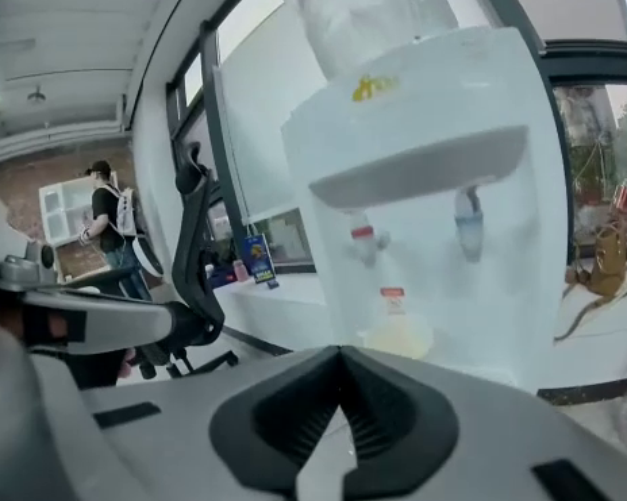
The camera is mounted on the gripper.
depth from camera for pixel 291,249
About 1329 millimeters
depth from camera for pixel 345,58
About 230 millimeters
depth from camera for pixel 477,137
About 125 millimeters
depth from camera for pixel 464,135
About 130 millimeters
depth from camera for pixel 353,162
About 202 millimeters
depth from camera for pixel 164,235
About 1779 millimeters
